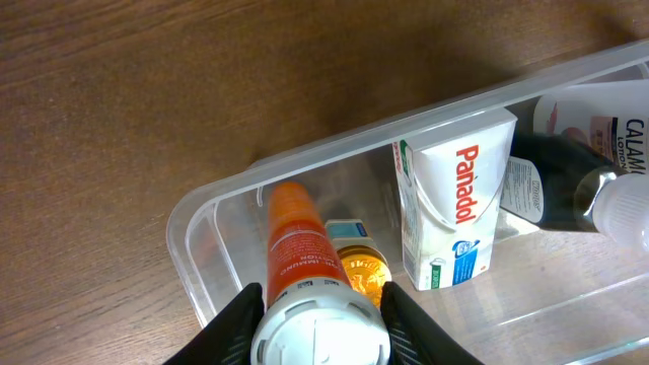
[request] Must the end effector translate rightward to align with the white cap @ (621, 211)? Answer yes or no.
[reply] yes
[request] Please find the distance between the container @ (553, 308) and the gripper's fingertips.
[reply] Roughly 26.2 centimetres.
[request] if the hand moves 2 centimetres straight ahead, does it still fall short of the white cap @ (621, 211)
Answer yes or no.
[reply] yes
